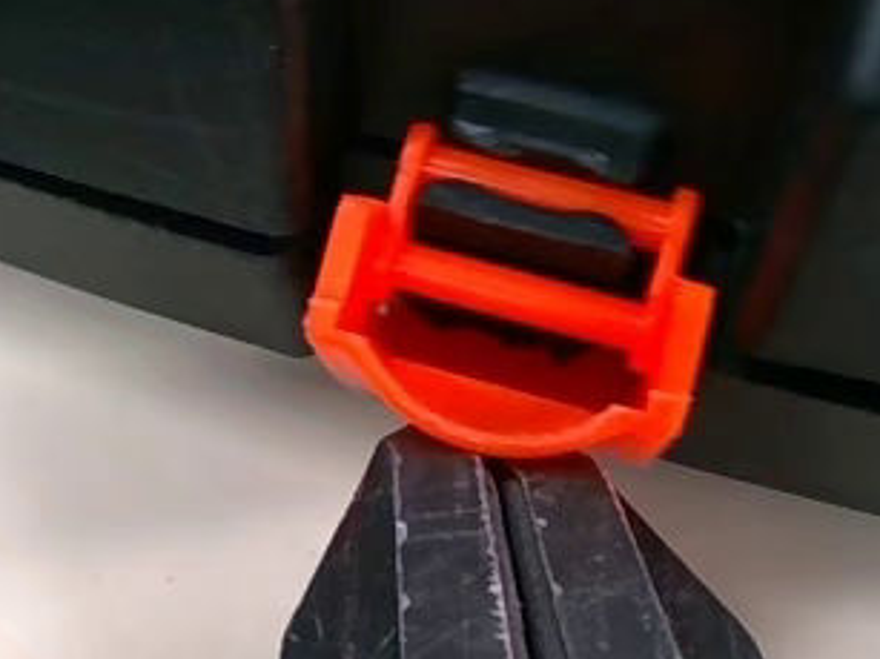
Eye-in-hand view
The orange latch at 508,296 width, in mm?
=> 27
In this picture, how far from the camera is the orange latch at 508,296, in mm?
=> 81
